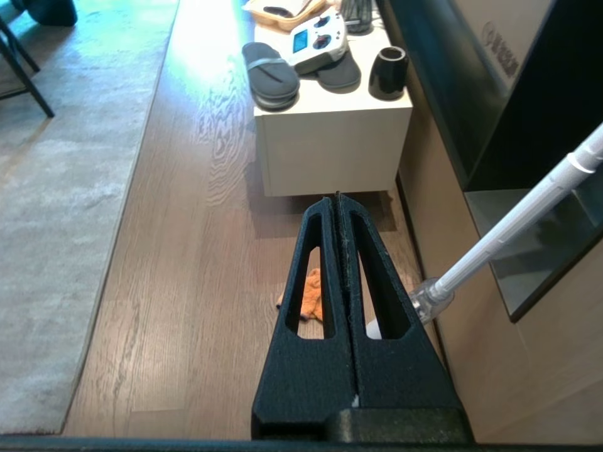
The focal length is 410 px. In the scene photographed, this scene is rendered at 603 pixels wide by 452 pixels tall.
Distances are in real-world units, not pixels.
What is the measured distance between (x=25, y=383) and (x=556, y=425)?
3.701 feet

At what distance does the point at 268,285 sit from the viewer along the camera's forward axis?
113.4 cm

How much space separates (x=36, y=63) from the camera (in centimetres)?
181.8

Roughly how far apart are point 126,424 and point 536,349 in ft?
2.878

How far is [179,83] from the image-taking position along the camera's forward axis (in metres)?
1.722

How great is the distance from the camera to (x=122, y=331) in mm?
1059

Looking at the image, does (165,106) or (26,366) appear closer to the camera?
(26,366)

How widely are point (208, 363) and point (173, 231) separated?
1.463 feet

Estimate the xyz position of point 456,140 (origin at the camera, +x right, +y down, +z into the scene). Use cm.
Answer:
(33.5, -18.7, 87.8)

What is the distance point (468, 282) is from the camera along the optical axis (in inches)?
33.42

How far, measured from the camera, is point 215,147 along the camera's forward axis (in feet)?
4.848

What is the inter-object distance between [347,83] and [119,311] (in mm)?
856

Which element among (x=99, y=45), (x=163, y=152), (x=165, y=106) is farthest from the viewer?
(x=99, y=45)

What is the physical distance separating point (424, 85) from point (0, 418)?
1.304m

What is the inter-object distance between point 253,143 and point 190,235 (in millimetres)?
462

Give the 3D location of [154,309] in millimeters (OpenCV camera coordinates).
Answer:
(-406, 229, 1095)

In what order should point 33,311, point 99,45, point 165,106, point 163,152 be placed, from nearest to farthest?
point 33,311
point 163,152
point 165,106
point 99,45

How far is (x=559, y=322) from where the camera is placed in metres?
0.604

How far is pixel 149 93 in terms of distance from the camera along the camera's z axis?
1677mm

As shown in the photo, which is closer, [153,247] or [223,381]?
[223,381]

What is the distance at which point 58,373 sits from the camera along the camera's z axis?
0.981m

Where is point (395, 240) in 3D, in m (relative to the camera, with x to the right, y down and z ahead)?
(0.283, 0.042, 1.238)

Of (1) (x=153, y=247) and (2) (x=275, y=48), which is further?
(1) (x=153, y=247)
